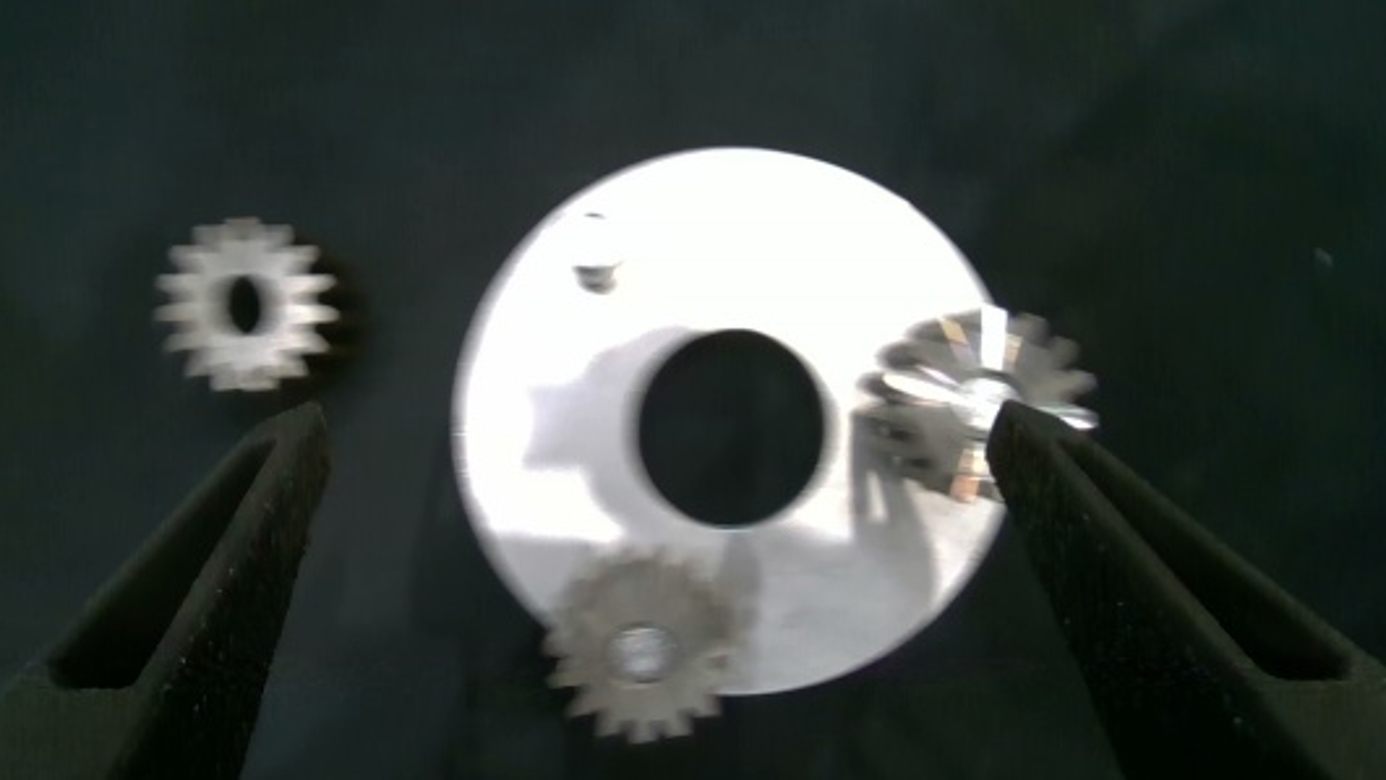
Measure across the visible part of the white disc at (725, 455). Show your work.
Real span ≈ 13.4 cm
Opposite edges: (707, 152), (740, 691)
Span in pixels = √((740 − 707)² + (691 − 152)²) = 540 px
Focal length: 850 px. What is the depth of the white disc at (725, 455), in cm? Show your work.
Distance from the camera = focal length × real span / span in pixels = 850 × 13.4 / 540 = 21.1 cm
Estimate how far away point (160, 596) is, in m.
0.087
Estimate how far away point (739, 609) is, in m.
0.214
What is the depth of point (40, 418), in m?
0.235
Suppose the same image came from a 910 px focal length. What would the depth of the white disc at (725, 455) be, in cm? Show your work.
Distance from the camera = focal length × real span / span in pixels = 910 × 13.4 / 540 = 22.6 cm
